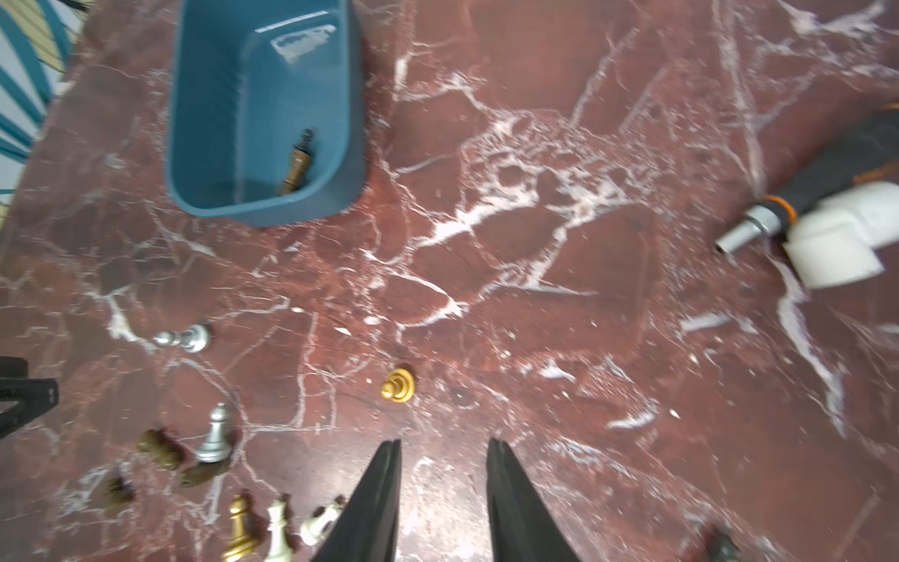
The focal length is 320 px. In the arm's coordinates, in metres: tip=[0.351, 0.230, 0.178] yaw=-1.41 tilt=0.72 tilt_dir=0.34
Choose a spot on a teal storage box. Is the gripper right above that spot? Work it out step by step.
Teal storage box: pixel (267, 80)
Spot straight below the gripper: (473, 397)
Offset right in the image ≈ -0.217 m
Offset up in the image ≈ 0.299 m
Image right, in the arm's axes = (cos(yaw), sin(yaw)) = (cos(-1.41), sin(-1.41)) = (0.160, -0.987)
Image up, in the arm's axes = (-sin(yaw), cos(yaw)) = (0.987, 0.160)
Move = offset right × image right + offset up × image up = -0.217 × (0.160, -0.987) + 0.299 × (0.987, 0.160) = (0.260, 0.262) m
Goal = tip + move = (0.351, 0.230) + (0.260, 0.262) = (0.611, 0.492) m
Distance to move = √(0.260² + 0.262²) = 0.369 m
Lined up (within 0.02 m)? 0.369 ≥ 0.02, so no
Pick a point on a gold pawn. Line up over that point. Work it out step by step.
Gold pawn: pixel (401, 375)
Spot straight below the gripper: (473, 397)
Offset right in the image ≈ -0.058 m
Offset up in the image ≈ 0.016 m
Image right, in the arm's axes = (cos(yaw), sin(yaw)) = (cos(-1.41), sin(-1.41)) = (0.160, -0.987)
Image up, in the arm's axes = (-sin(yaw), cos(yaw)) = (0.987, 0.160)
Move = offset right × image right + offset up × image up = -0.058 × (0.160, -0.987) + 0.016 × (0.987, 0.160) = (0.007, 0.060) m
Goal = tip + move = (0.351, 0.230) + (0.007, 0.060) = (0.358, 0.290) m
Distance to move = √(0.007² + 0.060²) = 0.060 m
Already lined up (within 0.02 m)? 0.060 ≥ 0.02, so no
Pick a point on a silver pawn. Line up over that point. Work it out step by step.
Silver pawn: pixel (195, 338)
Spot straight below the gripper: (473, 397)
Offset right in the image ≈ -0.258 m
Offset up in the image ≈ 0.043 m
Image right, in the arm's axes = (cos(yaw), sin(yaw)) = (cos(-1.41), sin(-1.41)) = (0.160, -0.987)
Image up, in the arm's axes = (-sin(yaw), cos(yaw)) = (0.987, 0.160)
Move = offset right × image right + offset up × image up = -0.258 × (0.160, -0.987) + 0.043 × (0.987, 0.160) = (0.001, 0.262) m
Goal = tip + move = (0.351, 0.230) + (0.001, 0.262) = (0.352, 0.492) m
Distance to move = √(0.001² + 0.262²) = 0.262 m
Already lined up (within 0.02 m)? 0.262 ≥ 0.02, so no
